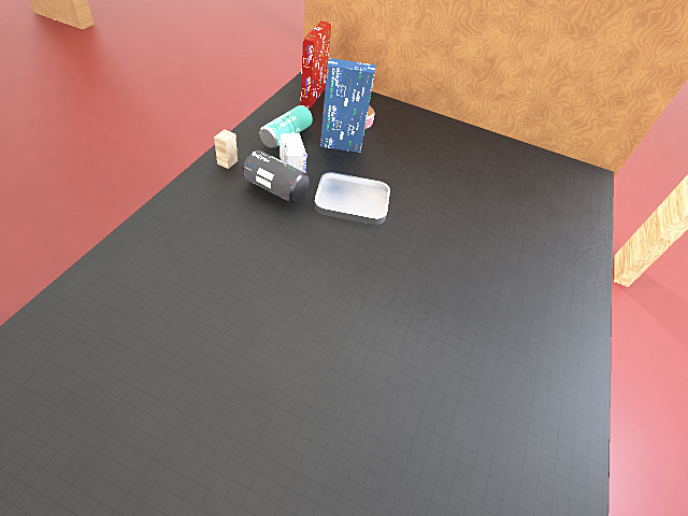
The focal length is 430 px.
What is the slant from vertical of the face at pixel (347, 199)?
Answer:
around 90°
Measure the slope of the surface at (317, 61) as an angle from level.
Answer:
around 90°
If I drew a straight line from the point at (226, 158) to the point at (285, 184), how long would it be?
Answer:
around 16 cm
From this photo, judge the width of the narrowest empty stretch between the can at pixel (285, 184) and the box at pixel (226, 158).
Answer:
around 6 cm
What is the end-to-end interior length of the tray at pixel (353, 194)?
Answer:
around 14 cm
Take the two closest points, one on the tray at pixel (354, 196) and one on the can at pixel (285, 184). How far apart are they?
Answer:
around 2 cm
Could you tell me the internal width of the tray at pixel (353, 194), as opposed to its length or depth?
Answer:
around 11 cm
